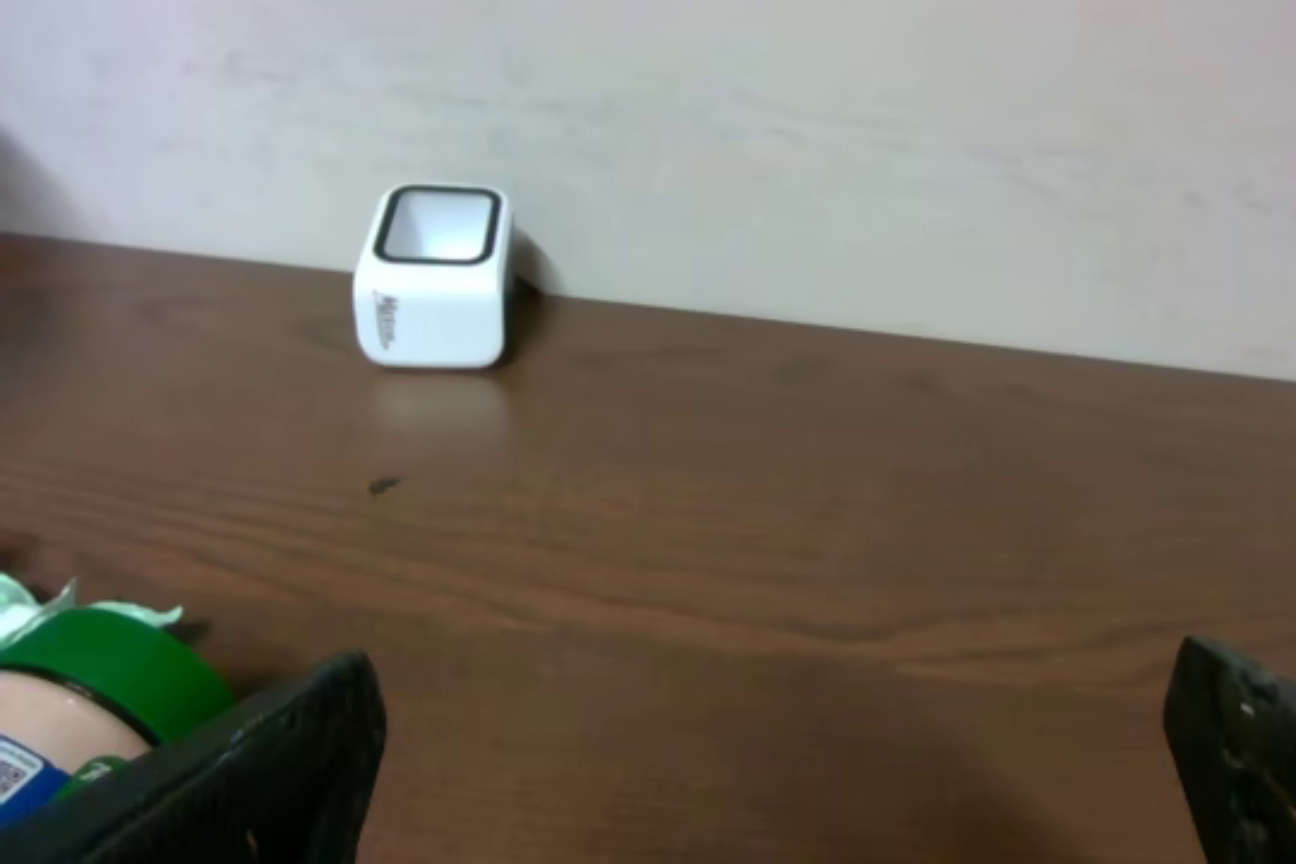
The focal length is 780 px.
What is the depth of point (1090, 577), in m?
0.381
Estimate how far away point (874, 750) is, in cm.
28.5
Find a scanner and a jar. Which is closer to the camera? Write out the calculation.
Scanner: at (435, 277), depth ~ 46.8 cm
Jar: at (97, 685), depth ~ 20.6 cm
Depths: 20.6 < 46.8
Answer: jar
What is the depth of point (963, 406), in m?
0.518
